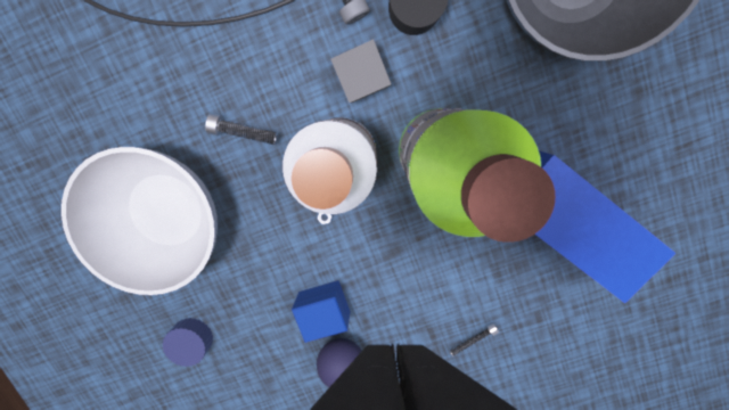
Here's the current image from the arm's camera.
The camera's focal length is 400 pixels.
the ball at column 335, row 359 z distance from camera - 12.1 inches.
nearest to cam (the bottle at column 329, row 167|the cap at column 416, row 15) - The bottle.
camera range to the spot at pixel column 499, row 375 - 13.6 inches.
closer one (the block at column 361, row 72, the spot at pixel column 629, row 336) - The block at column 361, row 72.
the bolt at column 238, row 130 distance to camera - 11.4 inches.
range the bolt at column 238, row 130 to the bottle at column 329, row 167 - 5.0 inches.
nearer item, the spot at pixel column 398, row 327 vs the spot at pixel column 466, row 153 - The spot at pixel column 466, row 153.
